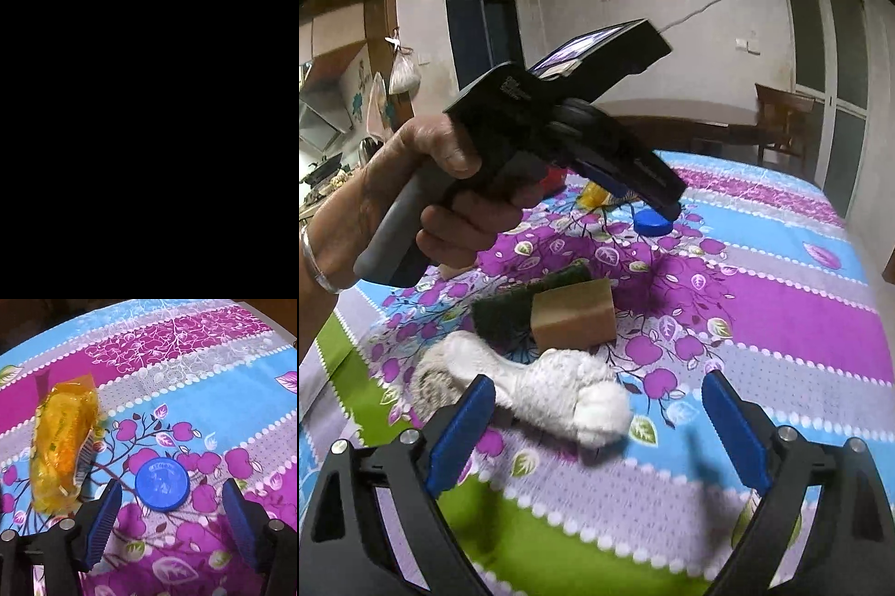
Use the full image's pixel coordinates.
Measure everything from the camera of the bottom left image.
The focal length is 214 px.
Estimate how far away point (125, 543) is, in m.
0.134
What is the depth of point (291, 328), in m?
1.382
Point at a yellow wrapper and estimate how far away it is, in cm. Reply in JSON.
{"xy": [63, 441], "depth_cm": 13.6}
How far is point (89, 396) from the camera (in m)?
0.155
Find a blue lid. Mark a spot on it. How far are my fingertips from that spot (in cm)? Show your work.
Where the fingertips would meet: at (171, 482), depth ≈ 13.1 cm
Blue lid: at (162, 484), depth ≈ 14.7 cm
Forward = object depth - fingertip depth = 14.7 - 13.1 = 1.6 cm
Right of the fingertips ≈ -0.7 cm
Down from the fingertips ≈ 0.5 cm
Distance = √(forward² + right² + down²) = √(1.6² + (-0.7)² + 0.5²) = 1.8 cm
